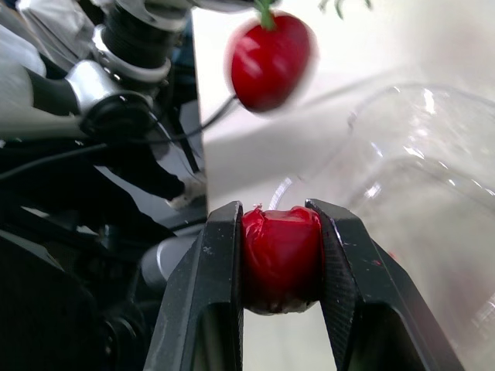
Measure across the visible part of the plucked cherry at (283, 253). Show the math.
Actual size ≈ 2.6 cm
Opposite edges: (283, 211), (283, 313)
Size in pixels = 313 − 211 = 102 px
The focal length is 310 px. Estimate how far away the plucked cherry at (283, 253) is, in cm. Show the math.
Distance = focal length × actual size ÷ size in pixels = 310 × 2.6 ÷ 102 = 7.9 cm
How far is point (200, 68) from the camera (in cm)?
45.5
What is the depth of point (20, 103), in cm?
24.2
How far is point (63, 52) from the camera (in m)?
0.897
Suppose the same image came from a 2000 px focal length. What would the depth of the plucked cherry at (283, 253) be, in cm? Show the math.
Distance = focal length × actual size ÷ size in pixels = 2000 × 2.6 ÷ 102 = 51.0 cm
